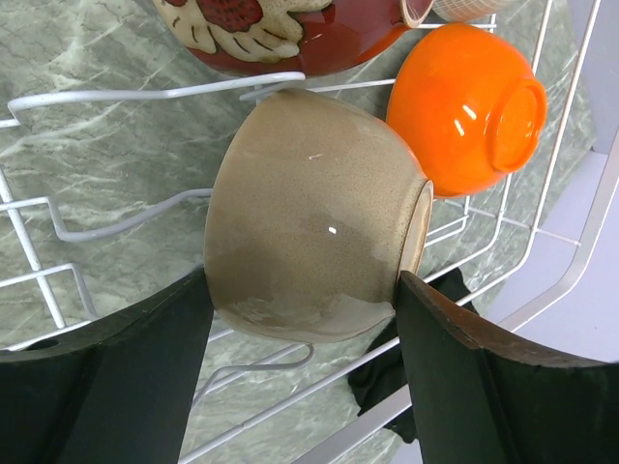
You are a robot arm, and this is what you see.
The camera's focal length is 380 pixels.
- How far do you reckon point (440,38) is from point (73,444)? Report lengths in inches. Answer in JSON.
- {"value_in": 9.8}
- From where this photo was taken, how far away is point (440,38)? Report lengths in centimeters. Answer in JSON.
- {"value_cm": 22.4}
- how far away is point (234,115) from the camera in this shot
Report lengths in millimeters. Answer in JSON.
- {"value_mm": 205}
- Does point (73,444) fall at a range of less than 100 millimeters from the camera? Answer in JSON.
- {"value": true}
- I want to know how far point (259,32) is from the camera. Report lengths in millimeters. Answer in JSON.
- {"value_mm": 107}
